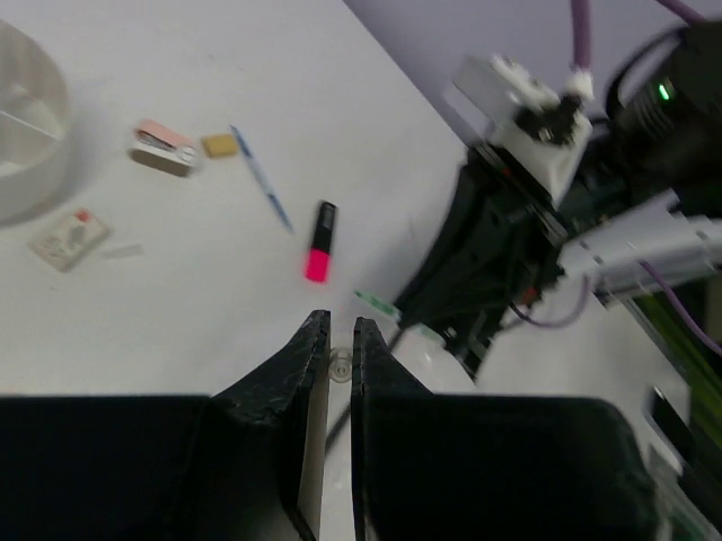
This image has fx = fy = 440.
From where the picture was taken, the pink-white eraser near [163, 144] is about 0.45 m away.
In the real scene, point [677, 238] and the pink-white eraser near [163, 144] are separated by 0.54 m, point to point.
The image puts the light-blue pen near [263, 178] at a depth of 0.52 m.
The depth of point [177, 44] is 0.52 m.
